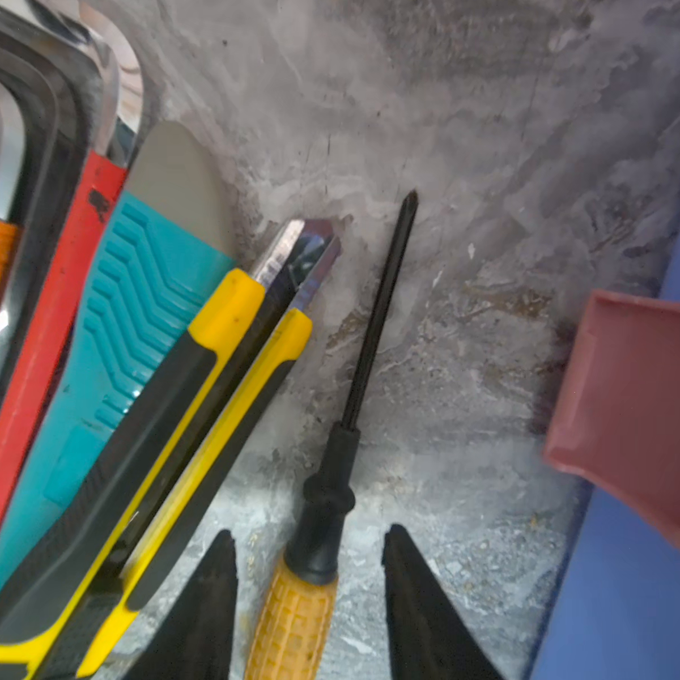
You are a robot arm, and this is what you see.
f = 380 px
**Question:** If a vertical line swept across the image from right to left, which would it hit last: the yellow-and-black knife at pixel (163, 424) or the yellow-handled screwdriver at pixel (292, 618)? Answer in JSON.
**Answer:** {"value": "the yellow-and-black knife"}

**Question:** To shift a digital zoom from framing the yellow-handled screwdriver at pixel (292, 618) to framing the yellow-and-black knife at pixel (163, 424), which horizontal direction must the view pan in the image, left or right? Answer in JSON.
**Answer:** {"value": "left"}

